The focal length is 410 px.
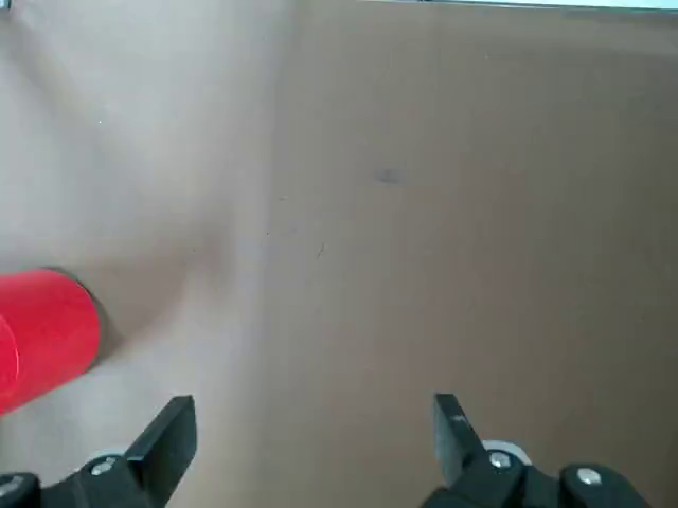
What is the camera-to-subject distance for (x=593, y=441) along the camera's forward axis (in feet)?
2.113

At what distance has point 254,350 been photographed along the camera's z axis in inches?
25.25

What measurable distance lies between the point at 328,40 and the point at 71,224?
1.598 ft

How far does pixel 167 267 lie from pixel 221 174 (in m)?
0.167

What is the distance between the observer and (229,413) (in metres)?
0.648

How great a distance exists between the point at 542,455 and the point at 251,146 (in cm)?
66.6

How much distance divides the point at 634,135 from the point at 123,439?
3.039 feet

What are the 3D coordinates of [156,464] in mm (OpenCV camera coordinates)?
(-51, 58, 113)

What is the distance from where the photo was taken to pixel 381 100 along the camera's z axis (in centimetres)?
61.7

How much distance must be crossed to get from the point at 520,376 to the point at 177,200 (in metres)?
0.600

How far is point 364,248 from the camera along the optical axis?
2.067ft

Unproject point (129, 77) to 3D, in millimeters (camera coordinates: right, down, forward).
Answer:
(-320, -271, 619)

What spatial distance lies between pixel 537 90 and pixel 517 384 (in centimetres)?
45.3

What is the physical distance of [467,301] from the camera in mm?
633

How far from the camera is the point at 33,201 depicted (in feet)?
2.073

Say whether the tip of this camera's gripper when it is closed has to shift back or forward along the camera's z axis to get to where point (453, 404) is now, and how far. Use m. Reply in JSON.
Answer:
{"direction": "back", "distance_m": 0.027}

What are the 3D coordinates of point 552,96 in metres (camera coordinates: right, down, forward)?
(0.320, -0.240, 0.613)

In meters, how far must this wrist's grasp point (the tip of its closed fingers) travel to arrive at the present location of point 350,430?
0.540

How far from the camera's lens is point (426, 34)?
0.610 meters

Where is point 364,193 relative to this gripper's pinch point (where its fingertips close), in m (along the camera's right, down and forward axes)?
(0.046, -0.150, 0.469)

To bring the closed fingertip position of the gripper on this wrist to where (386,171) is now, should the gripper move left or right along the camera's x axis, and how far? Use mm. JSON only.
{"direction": "right", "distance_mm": 78}

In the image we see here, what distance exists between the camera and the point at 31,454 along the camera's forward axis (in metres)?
0.657
